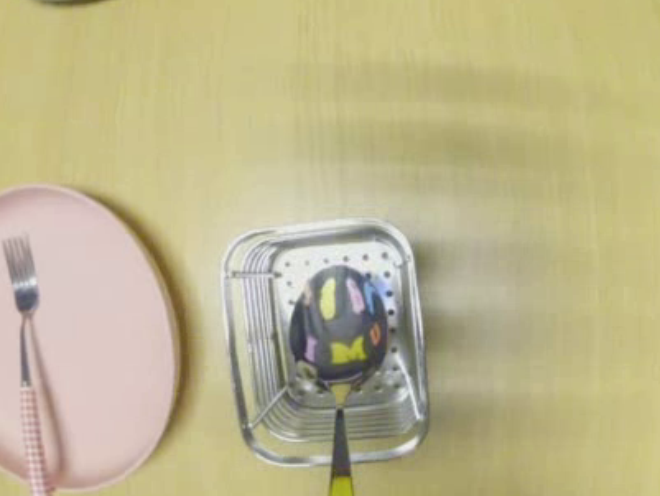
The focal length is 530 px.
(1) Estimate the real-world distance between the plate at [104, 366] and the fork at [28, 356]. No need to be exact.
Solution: It comes to 61 millimeters.
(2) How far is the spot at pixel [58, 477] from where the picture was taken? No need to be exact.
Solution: It's roughly 281 millimeters from the lens.
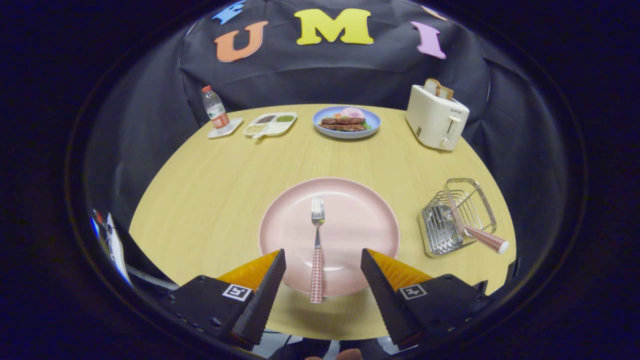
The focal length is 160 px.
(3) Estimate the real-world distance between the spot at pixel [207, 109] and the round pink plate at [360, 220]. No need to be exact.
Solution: It comes to 584 millimeters.
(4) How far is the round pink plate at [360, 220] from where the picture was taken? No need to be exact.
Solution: It's roughly 236 millimeters from the lens.
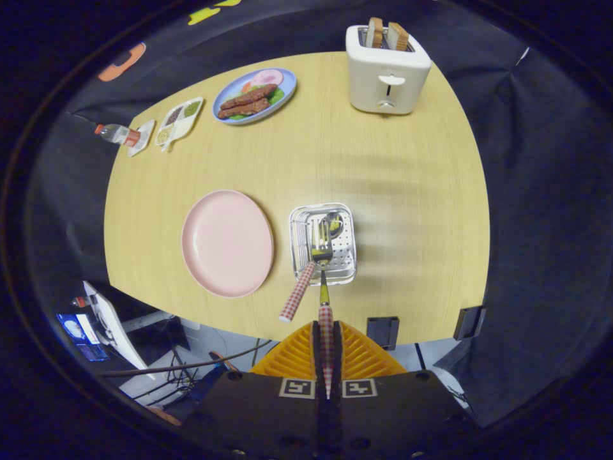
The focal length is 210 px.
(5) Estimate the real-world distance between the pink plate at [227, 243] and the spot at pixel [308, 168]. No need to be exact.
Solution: It comes to 211 millimeters.
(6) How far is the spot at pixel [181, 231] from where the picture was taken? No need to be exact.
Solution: It's roughly 390 millimeters from the lens.
